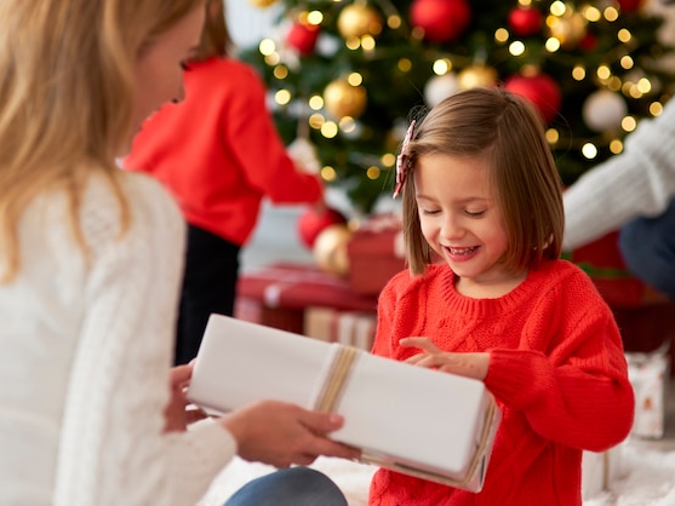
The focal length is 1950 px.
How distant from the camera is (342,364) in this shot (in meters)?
2.12

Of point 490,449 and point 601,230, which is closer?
point 490,449

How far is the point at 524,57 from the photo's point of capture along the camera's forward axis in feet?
17.4

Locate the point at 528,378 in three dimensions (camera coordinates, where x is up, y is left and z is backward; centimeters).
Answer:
(-14, -22, -223)

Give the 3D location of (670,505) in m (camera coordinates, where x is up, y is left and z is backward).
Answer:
(-0.43, -0.57, -3.32)

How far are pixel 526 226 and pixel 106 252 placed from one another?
81 centimetres

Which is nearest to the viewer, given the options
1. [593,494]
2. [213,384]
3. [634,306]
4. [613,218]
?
[213,384]

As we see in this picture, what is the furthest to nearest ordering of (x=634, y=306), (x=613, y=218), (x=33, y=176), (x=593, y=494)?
(x=634, y=306), (x=613, y=218), (x=593, y=494), (x=33, y=176)

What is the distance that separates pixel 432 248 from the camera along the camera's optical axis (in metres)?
2.60

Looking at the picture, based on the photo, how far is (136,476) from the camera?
1742 mm

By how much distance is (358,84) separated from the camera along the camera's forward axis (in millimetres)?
5663

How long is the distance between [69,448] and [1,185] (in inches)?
9.9

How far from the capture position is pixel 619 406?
2.30 m

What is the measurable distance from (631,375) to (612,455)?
731 millimetres

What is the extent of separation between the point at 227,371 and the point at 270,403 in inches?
7.7

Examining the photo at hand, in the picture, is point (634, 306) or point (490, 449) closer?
point (490, 449)

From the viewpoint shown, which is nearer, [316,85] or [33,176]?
[33,176]

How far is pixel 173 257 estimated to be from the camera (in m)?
1.82

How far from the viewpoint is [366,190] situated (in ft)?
18.8

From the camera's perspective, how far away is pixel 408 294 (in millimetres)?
2566

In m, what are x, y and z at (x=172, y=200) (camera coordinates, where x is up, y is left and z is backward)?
(0.05, 0.16, -1.86)

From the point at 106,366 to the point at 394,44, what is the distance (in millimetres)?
4094

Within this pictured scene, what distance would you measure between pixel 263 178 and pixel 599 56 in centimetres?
126
